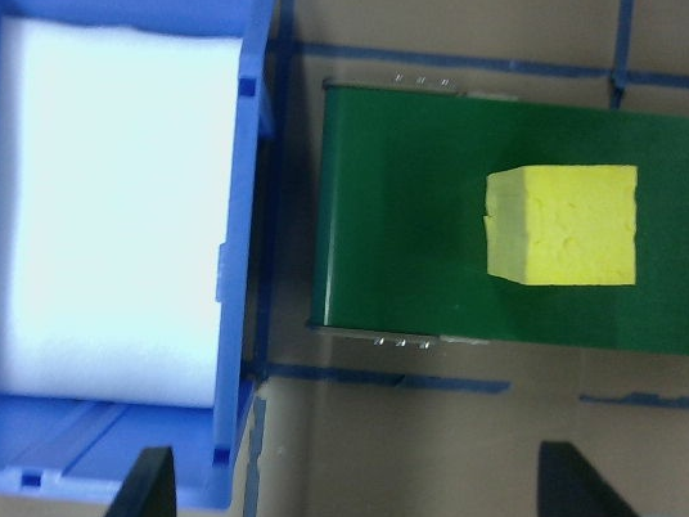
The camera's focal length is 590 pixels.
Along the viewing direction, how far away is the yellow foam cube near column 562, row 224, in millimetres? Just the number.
309

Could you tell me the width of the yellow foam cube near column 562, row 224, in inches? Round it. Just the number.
3

